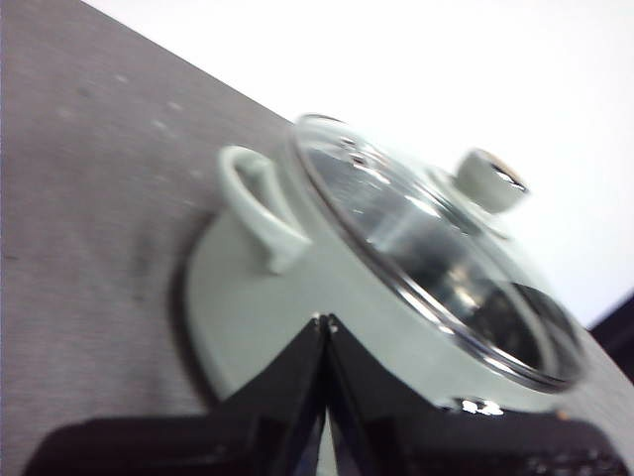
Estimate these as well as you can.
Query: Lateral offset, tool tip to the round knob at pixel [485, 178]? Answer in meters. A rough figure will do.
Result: Close to 0.09 m right.
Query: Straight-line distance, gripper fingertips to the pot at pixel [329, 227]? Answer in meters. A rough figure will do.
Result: The gap is 0.08 m.
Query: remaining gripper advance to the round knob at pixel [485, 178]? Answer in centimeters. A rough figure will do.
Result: About 14 cm, forward only.
